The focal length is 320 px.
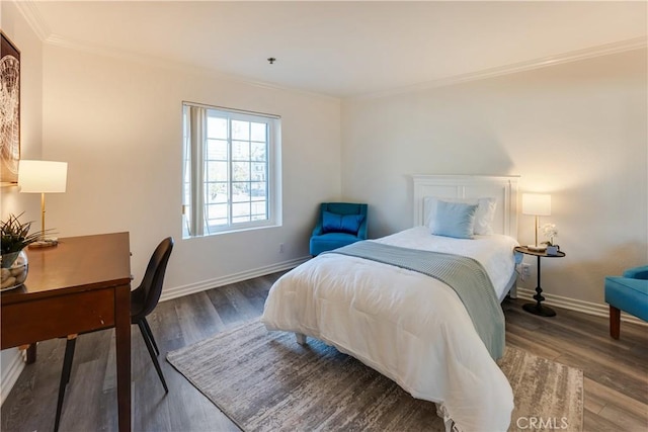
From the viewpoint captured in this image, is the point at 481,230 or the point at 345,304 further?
the point at 481,230

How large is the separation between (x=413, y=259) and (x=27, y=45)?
3211 mm

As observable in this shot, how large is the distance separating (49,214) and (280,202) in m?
2.42

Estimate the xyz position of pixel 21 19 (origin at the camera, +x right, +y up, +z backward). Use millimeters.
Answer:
(-2106, 1369, -2229)

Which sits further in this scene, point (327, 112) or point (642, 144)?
point (327, 112)

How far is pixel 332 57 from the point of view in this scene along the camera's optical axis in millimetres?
3166

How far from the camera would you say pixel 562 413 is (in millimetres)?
1732

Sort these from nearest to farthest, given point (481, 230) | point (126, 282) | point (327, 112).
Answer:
1. point (126, 282)
2. point (481, 230)
3. point (327, 112)

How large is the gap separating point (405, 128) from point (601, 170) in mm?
2133

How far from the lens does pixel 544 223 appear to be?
333 cm

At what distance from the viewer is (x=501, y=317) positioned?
7.07 ft

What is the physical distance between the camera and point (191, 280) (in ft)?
11.9

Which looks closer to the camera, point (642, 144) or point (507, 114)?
point (642, 144)

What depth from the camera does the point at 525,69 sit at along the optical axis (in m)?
3.32

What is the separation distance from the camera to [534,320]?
2932 mm

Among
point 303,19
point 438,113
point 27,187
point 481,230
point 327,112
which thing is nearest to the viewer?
point 27,187

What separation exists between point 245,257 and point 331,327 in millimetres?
2292

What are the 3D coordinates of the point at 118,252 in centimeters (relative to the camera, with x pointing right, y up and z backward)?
(-118, -21, -184)

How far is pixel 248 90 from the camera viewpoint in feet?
12.9

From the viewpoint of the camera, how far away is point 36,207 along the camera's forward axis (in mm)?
2582

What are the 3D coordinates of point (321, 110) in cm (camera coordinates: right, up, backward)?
(-4, 157, -477)

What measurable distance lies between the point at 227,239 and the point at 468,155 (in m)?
3.06

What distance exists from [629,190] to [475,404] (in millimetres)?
2708
